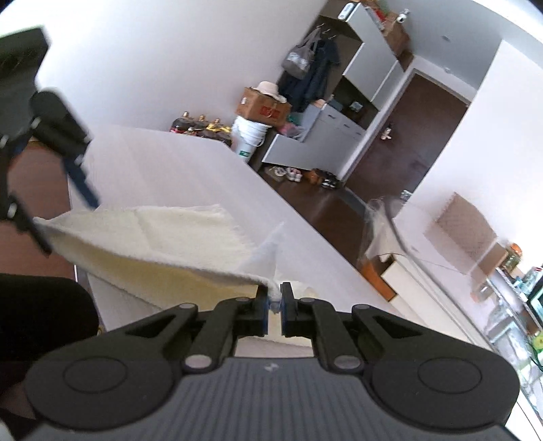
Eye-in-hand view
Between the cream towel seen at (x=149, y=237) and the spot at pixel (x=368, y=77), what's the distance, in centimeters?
approx 297.2 cm
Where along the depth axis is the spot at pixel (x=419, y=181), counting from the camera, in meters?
Maybe 2.896 m.
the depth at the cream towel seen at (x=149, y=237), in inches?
Depth: 9.1 in.
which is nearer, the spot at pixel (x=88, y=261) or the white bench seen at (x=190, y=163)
The spot at pixel (x=88, y=261).
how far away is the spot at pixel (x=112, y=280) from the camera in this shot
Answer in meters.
Approximately 0.174 m.
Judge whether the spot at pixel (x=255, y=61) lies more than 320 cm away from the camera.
Nope
